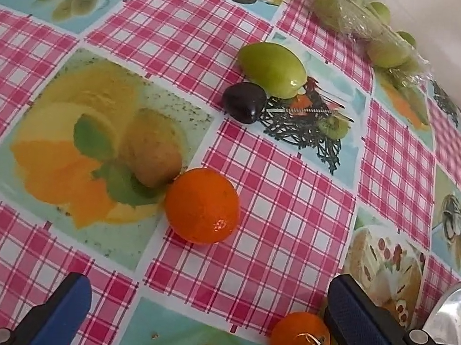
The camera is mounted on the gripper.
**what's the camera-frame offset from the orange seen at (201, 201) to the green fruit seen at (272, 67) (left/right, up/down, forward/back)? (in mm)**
right 49, up 94, forward 47

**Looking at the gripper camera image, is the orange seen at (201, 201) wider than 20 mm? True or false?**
true

